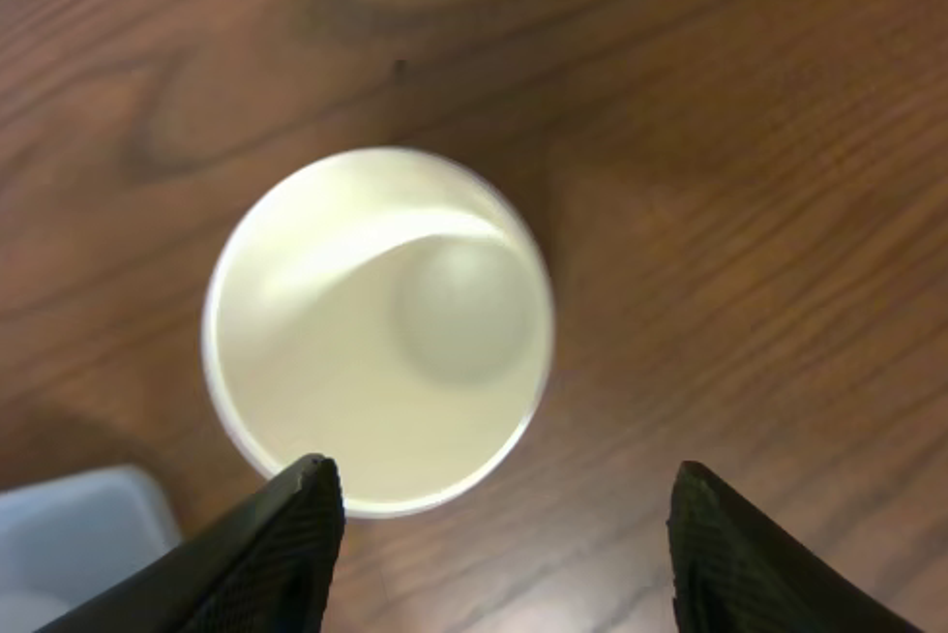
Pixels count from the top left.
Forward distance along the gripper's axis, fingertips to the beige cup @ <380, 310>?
10.7 cm
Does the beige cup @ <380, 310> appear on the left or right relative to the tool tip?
left
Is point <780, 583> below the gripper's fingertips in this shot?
yes
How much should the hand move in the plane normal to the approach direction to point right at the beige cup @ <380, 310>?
left: 3.8 cm, down: 2.1 cm
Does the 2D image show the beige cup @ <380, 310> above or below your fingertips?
above
